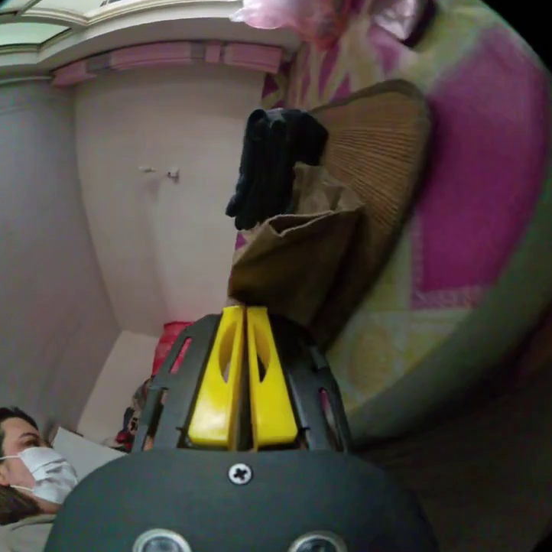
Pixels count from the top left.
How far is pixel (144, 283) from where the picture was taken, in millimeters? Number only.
2625

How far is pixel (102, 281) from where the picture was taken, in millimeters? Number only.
2562

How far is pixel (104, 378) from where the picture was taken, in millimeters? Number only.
2514

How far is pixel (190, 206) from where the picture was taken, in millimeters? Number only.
2065

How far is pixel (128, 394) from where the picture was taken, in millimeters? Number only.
2473

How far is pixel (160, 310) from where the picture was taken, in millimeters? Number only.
2945

